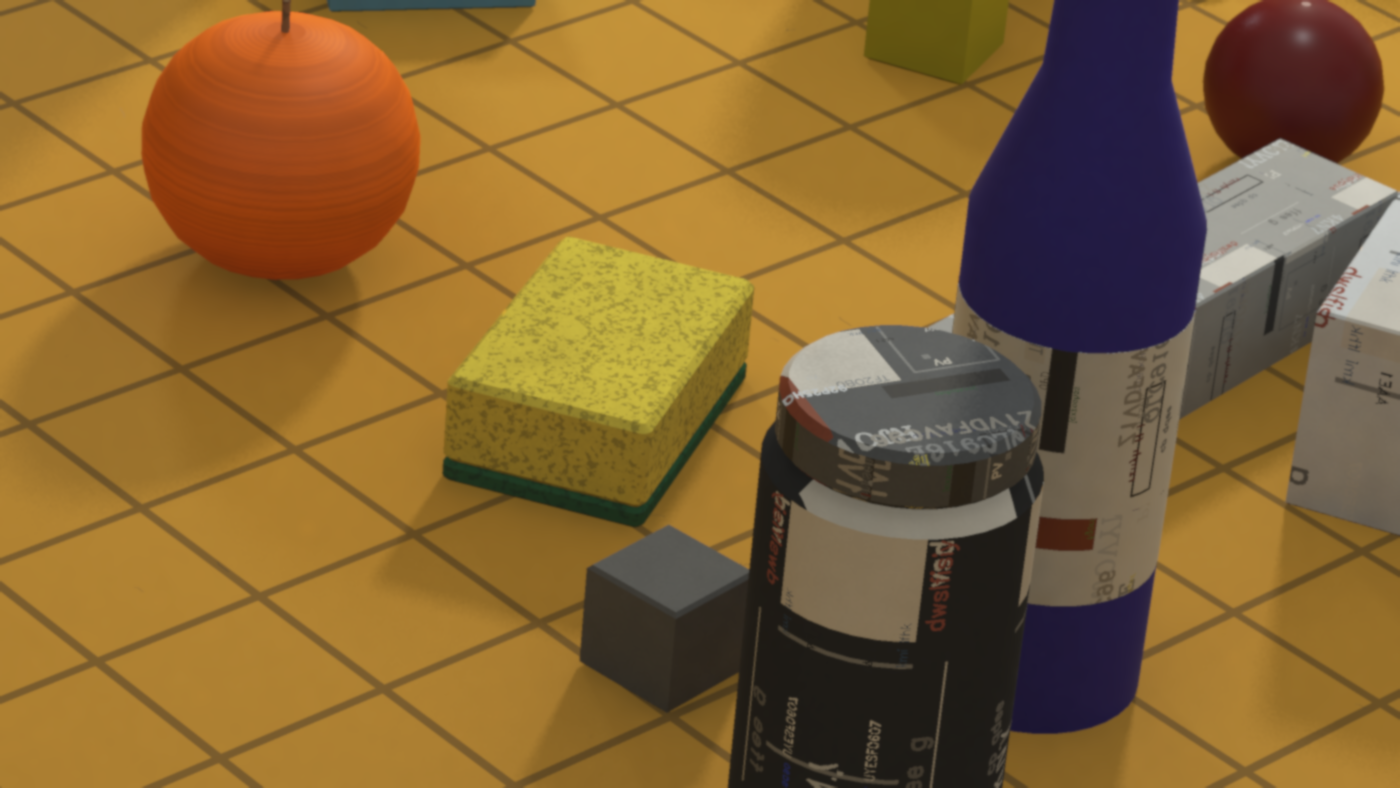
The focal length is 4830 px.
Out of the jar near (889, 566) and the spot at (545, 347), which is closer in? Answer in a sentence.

Of the jar near (889, 566) and the spot at (545, 347), nearest the camera position is the jar near (889, 566).

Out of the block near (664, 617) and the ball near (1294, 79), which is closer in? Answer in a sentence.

Of the block near (664, 617) and the ball near (1294, 79), nearest the camera position is the block.

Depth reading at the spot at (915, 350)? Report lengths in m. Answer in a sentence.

The distance between the camera and the spot at (915, 350) comes out to 1.12 m.

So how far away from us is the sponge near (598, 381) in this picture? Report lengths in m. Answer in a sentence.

From where the picture was taken, the sponge near (598, 381) is about 1.32 m away.

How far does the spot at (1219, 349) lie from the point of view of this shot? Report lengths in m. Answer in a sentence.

In camera coordinates, the spot at (1219, 349) has a depth of 1.39 m.

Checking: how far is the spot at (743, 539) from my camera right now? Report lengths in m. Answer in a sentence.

Seen from the camera, the spot at (743, 539) lies at a depth of 1.32 m.

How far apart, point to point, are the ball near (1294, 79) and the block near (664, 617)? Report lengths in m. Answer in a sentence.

The segment joining the ball near (1294, 79) and the block near (664, 617) has a length of 0.36 m.

